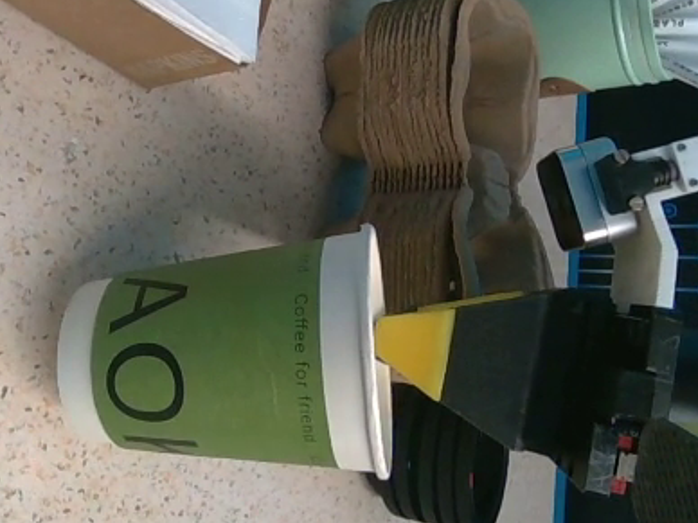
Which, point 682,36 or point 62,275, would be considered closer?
point 62,275

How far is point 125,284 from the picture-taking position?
24.7 centimetres

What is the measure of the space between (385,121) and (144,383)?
0.638ft

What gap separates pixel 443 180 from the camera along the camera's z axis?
361 millimetres

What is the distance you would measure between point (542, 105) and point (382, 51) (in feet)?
1.393

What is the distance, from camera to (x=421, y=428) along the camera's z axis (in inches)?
16.98

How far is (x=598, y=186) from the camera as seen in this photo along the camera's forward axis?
0.282 metres

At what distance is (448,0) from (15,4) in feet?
0.677

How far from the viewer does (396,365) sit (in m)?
0.274

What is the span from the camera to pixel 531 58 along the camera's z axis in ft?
1.369

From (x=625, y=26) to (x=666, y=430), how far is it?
1.382 ft

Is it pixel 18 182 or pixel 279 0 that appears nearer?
pixel 18 182

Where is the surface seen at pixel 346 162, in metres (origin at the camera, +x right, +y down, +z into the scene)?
(-0.002, -0.062, 0.436)

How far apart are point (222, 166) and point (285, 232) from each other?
0.196ft

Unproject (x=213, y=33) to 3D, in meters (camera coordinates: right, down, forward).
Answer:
(-0.050, -0.085, 0.251)

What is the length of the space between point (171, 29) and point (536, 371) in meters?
0.179

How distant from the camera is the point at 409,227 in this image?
35.3cm

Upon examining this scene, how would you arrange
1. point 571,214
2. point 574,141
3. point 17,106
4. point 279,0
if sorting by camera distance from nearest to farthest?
1. point 17,106
2. point 571,214
3. point 279,0
4. point 574,141

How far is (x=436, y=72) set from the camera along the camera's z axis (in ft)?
1.131

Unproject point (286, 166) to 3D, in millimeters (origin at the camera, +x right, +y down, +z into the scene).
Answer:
(-35, -53, 386)

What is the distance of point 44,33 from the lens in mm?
257

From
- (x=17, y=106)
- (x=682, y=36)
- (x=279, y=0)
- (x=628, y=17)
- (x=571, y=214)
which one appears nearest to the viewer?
(x=17, y=106)

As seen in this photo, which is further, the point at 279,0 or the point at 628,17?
the point at 628,17
